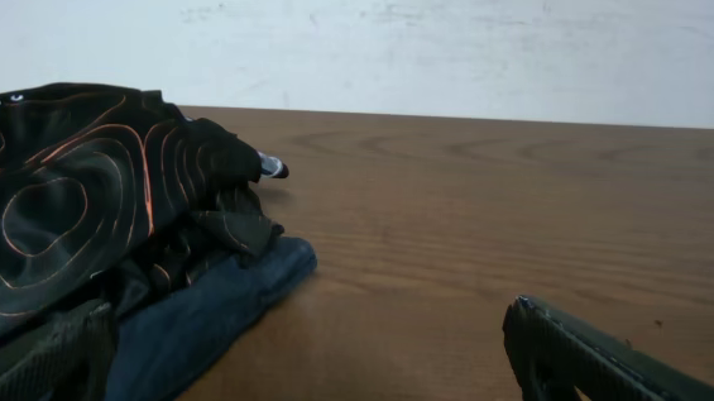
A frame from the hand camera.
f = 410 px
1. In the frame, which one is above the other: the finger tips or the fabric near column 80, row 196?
the fabric near column 80, row 196
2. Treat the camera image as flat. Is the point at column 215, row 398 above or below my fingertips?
below
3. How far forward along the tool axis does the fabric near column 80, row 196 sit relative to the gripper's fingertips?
approx. 4.6 in
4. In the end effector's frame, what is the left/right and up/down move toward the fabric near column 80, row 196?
left: 4.8 in, down: 1.3 in
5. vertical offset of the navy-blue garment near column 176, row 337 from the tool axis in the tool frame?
down: 4.3 in
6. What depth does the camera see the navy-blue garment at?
approx. 9.0 in
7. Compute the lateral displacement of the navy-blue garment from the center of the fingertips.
left: 3.0 in
